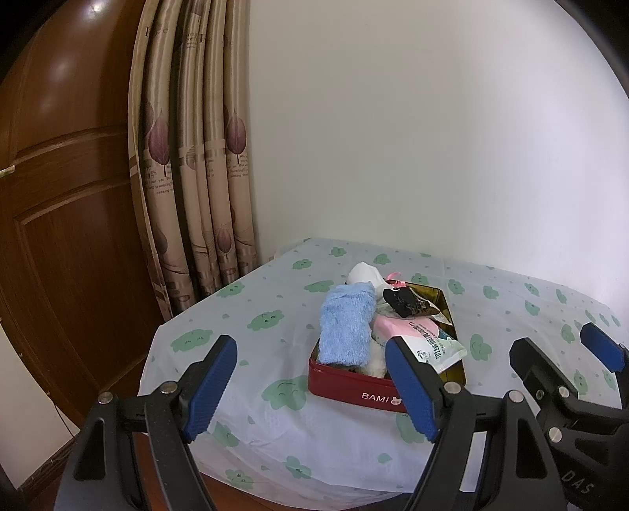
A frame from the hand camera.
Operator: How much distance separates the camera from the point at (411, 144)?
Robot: 55.1 centimeters
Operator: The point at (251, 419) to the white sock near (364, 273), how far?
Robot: 25.6 centimeters
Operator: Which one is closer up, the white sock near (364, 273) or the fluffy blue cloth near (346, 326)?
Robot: The fluffy blue cloth
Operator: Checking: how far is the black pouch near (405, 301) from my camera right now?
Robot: 27.3 centimeters
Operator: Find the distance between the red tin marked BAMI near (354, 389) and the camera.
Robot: 22.8 centimeters
